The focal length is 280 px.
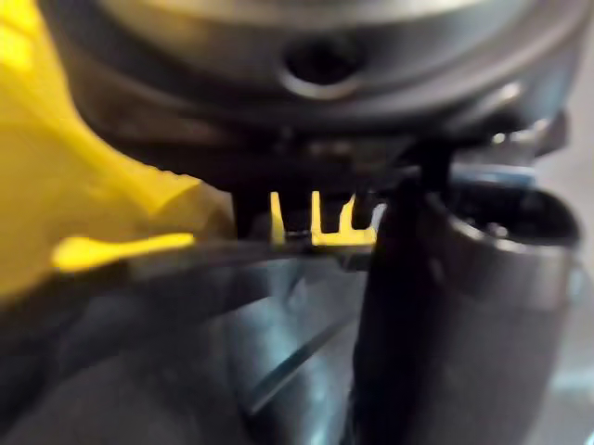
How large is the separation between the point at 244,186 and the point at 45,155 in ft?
0.279

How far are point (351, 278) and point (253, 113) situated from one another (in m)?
0.082

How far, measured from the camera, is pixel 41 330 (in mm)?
71

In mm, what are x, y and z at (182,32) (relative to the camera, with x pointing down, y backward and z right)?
(-31, -41, -19)

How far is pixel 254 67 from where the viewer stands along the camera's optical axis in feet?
0.149

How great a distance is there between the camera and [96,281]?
3.20 inches

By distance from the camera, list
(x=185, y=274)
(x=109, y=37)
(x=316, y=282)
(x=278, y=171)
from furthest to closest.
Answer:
(x=316, y=282) > (x=185, y=274) > (x=278, y=171) > (x=109, y=37)

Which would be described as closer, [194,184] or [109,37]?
[109,37]

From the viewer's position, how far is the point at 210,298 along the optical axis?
0.306ft

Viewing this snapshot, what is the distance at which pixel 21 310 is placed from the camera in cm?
7.2

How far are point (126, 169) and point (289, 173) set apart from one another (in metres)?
0.091

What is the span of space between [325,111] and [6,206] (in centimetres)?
10.9

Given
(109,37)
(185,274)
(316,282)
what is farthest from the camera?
(316,282)

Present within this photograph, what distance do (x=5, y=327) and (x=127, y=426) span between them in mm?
41

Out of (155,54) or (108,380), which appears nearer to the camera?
(155,54)

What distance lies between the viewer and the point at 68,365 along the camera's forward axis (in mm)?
71

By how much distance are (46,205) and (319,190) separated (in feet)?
0.321

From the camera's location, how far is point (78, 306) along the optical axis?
0.251ft

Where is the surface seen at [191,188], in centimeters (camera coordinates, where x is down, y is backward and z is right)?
(-2.2, -12.1, -5.2)

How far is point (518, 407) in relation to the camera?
54mm

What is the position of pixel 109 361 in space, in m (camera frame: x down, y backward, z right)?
(0.034, -0.077, -0.056)

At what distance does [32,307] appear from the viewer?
7.3cm

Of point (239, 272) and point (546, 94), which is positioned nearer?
point (546, 94)
